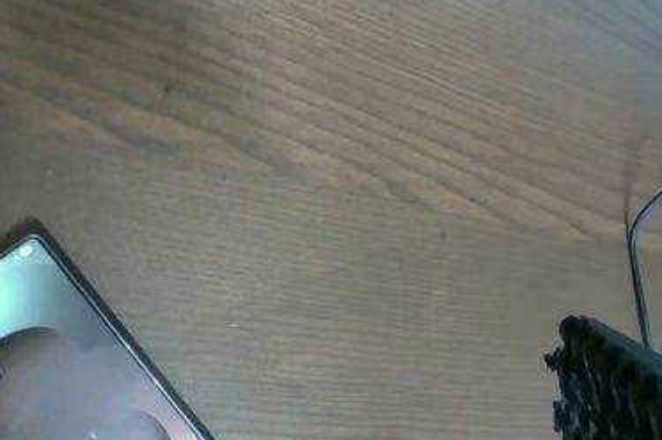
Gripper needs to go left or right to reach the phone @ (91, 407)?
left
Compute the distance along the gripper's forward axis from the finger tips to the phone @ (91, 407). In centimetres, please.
10.3 centimetres
